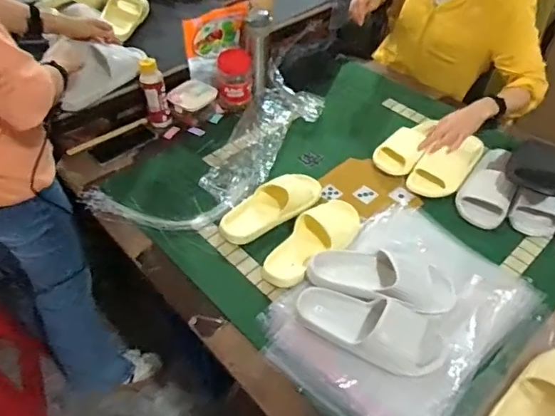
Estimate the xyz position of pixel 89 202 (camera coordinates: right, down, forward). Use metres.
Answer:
(-0.394, -0.011, 1.008)

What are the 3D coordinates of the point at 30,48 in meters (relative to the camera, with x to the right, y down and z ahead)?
(-0.547, -0.354, 1.063)

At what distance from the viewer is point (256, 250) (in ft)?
3.110

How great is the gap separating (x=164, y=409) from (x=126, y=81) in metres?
0.859

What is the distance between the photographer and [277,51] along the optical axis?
1.355 metres

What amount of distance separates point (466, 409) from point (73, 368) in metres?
1.013

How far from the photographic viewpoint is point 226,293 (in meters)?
0.889

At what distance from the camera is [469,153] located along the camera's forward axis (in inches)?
42.84

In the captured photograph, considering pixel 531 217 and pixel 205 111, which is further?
pixel 205 111

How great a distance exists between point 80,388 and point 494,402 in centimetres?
103.9

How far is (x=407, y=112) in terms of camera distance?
1.255 metres

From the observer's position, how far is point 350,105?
1236mm

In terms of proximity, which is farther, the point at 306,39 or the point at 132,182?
the point at 306,39

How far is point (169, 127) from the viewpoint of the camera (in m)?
1.209

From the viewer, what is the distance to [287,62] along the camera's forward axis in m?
1.307

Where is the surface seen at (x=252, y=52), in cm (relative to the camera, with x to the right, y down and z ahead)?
(-6.3, -39.4, 122.7)

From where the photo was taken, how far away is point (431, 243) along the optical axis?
0.925m

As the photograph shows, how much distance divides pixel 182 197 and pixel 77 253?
0.261m

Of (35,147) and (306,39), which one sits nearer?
(35,147)

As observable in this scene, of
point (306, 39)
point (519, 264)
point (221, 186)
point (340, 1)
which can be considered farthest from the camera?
point (340, 1)

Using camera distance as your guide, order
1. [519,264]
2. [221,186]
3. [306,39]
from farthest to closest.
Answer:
[306,39] → [221,186] → [519,264]

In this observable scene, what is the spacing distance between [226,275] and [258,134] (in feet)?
1.319

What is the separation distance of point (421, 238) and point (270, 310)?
12.69 inches
